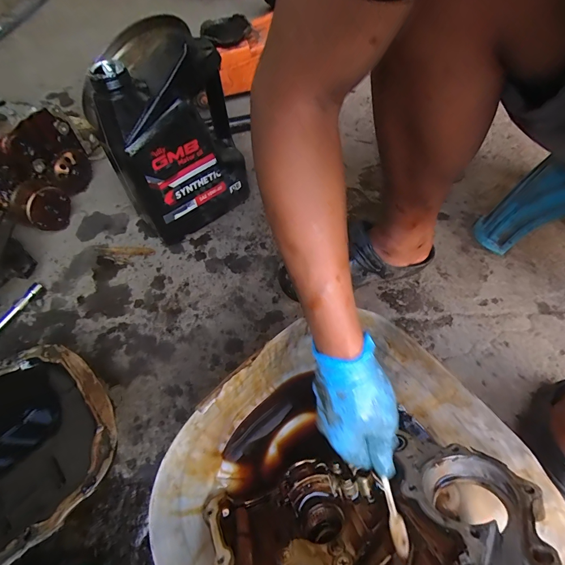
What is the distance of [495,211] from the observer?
0.598 meters

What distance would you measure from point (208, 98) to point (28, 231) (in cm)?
39.3

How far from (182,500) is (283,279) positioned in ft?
1.018

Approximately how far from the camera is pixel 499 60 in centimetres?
25.3

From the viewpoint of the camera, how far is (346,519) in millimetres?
338

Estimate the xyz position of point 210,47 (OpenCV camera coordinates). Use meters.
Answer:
(-0.101, -0.332, 0.481)

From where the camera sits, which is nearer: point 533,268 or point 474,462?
point 474,462

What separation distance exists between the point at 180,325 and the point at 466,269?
492 mm

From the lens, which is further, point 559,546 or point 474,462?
point 474,462

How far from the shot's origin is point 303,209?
286mm

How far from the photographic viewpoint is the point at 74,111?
2.745 ft

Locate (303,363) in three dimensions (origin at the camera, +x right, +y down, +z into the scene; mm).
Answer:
(30, 115, 483)

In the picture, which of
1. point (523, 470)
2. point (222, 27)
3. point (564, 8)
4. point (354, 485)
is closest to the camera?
point (564, 8)

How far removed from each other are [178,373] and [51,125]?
1.734 feet

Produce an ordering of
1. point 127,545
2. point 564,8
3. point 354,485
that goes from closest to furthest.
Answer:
1. point 564,8
2. point 354,485
3. point 127,545

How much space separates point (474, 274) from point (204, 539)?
548 millimetres

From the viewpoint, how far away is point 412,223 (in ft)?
1.536

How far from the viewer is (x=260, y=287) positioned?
1.909ft

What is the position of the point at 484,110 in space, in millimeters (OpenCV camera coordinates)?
(174, -148, 294)

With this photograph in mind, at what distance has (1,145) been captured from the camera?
566 millimetres

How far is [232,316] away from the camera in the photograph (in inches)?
21.91

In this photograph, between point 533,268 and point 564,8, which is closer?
point 564,8

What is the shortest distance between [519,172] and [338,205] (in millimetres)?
679
